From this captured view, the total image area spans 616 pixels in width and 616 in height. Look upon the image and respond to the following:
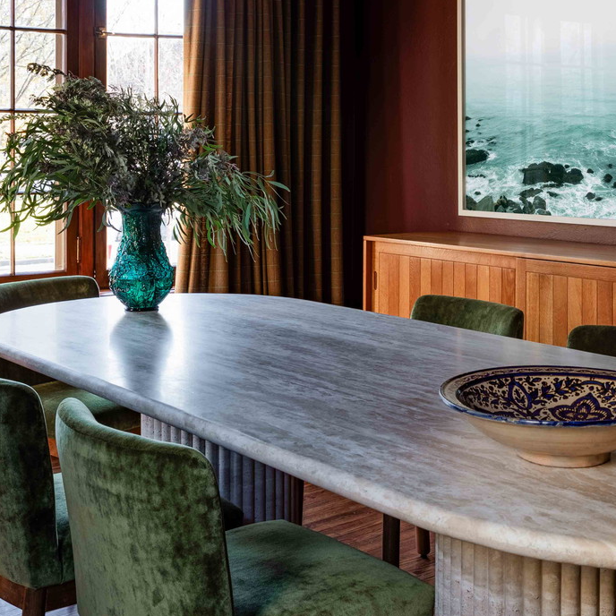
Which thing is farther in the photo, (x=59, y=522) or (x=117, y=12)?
(x=117, y=12)

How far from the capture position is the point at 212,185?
117 inches

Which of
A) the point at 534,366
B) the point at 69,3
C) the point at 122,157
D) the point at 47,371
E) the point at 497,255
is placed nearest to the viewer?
the point at 534,366

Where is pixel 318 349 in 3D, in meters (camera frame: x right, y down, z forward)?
(0.03, 0.10, 2.46)

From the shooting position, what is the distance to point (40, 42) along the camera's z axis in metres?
4.59

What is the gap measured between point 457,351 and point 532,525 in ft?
3.67

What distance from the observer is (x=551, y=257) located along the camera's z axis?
3.66 m

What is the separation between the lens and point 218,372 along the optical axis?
7.23 feet

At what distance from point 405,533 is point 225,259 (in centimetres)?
190

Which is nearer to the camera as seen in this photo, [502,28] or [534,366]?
[534,366]

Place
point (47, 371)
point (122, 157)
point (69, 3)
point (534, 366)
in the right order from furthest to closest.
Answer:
point (69, 3), point (122, 157), point (47, 371), point (534, 366)

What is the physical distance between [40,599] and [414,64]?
3.66m

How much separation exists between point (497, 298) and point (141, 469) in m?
2.71

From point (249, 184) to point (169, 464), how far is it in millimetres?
2099

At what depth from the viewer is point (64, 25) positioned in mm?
4617

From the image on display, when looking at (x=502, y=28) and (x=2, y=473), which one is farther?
(x=502, y=28)

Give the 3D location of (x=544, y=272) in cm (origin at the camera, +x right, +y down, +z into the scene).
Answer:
(91, -13, 372)

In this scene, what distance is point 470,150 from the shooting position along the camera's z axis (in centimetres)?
467

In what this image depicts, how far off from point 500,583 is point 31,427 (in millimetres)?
912

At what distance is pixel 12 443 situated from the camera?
6.15 ft

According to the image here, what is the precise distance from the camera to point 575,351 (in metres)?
2.32

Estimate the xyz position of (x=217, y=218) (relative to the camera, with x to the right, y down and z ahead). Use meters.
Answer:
(-0.28, -0.27, 3.05)

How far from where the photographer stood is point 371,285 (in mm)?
4630
